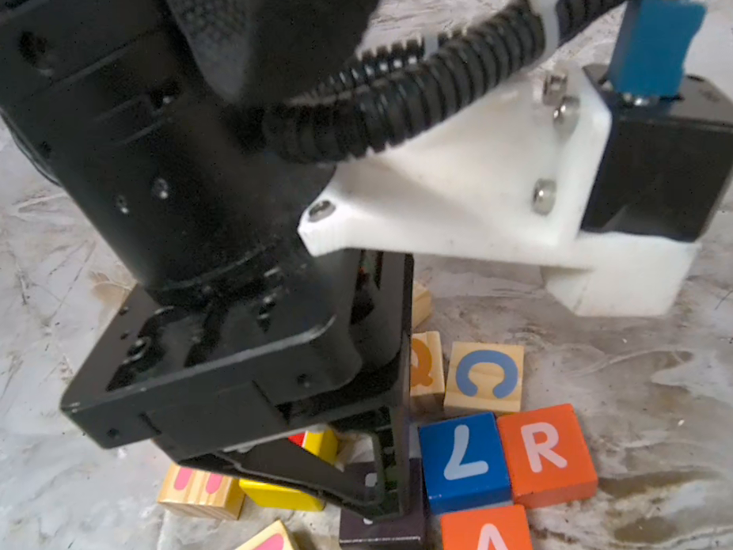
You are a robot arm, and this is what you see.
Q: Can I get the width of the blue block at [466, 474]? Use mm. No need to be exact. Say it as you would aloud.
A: Twenty-nine millimetres.
